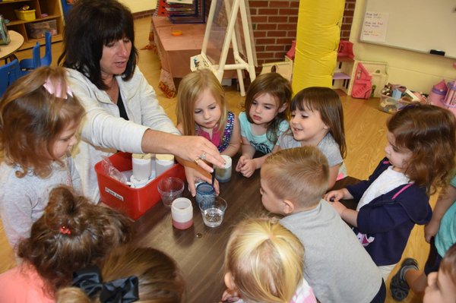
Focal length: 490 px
Query: In this picture, how far from the camera is the red plastic bin at 128,193?
Result: 4.9 feet.
Query: hey which is further back, the clear plastic cup at 170,189 or the pink hair ribbon at 56,89
Result: The clear plastic cup.
Query: For my depth test, please say which of the surface at 201,81 and the surface at 416,186 is the farther object.
Result: The surface at 201,81.
Query: At what distance from the camera does the white ceramic mug at 182,213 appear?
Result: 4.8 feet.
Query: Given 3 feet, is the surface at 85,70 nearer the camera than that? Write 1 for yes and 0 for no.
Result: 0
